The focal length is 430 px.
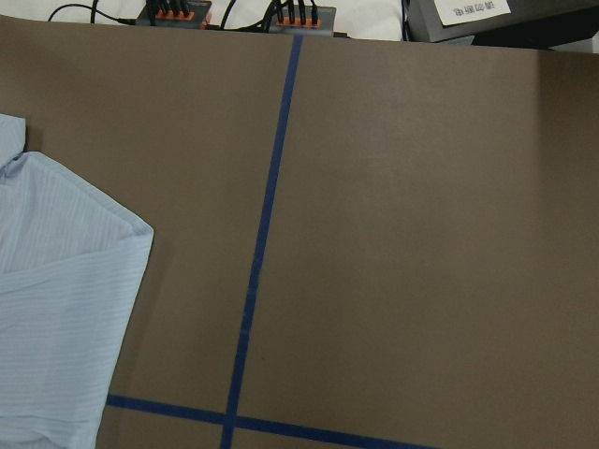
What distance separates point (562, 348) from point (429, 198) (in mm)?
175

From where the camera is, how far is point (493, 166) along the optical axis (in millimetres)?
423

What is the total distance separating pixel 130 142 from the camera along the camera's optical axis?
46.5 centimetres

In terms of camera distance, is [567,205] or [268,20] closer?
[567,205]

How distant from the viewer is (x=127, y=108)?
475mm

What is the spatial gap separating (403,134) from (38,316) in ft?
1.337

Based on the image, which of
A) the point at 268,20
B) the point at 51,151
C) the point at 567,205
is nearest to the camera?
the point at 567,205

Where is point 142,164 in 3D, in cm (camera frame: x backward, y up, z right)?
(-45.7, 6.2, -16.7)

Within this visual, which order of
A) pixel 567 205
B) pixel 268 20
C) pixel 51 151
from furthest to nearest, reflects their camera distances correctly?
pixel 268 20 > pixel 51 151 > pixel 567 205

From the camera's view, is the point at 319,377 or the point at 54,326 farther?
the point at 54,326

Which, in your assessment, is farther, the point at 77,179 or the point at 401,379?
the point at 77,179

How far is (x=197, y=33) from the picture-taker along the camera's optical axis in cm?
49.0

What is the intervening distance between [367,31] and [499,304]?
0.391m

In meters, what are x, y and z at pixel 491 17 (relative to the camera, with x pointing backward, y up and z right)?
(-0.499, 0.238, 0.221)

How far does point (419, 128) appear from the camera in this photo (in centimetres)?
43.9

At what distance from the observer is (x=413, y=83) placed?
0.452m

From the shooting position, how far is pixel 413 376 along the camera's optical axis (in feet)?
1.259

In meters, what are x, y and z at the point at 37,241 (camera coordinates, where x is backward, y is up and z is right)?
(-0.448, -0.019, -0.272)

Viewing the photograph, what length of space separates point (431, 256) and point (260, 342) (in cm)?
18.0

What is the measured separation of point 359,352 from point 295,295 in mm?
78

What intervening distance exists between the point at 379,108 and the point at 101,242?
31.6cm

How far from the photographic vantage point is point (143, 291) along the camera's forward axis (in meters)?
0.425

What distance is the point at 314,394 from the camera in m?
0.387
